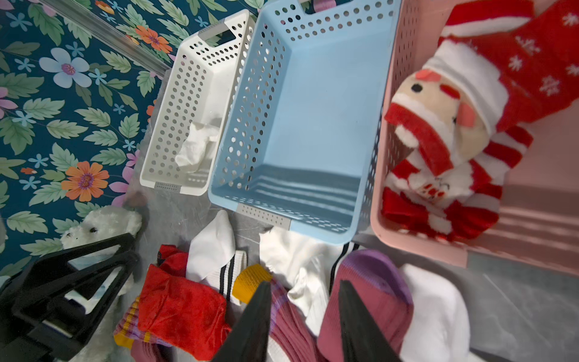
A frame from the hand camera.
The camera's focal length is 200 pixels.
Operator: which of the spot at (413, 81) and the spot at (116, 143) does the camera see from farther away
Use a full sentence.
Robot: In terms of distance to the camera, between the spot at (413, 81) and the spot at (116, 143) the larger belongs to the spot at (116, 143).
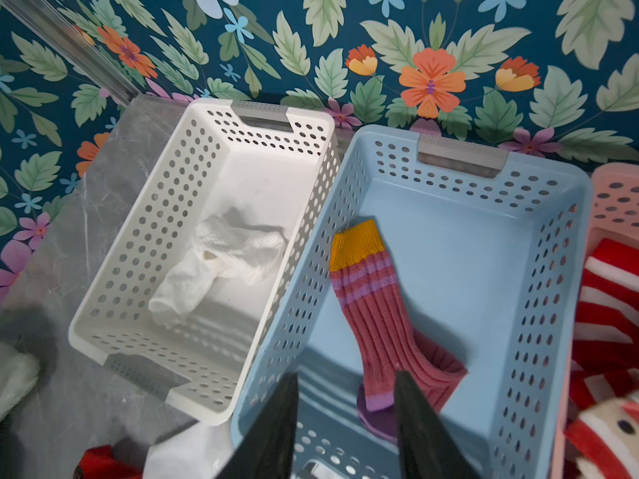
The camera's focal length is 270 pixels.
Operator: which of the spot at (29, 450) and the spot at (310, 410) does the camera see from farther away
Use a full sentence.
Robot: In terms of distance to the camera, between the spot at (29, 450) and the spot at (310, 410) the larger belongs to the spot at (29, 450).
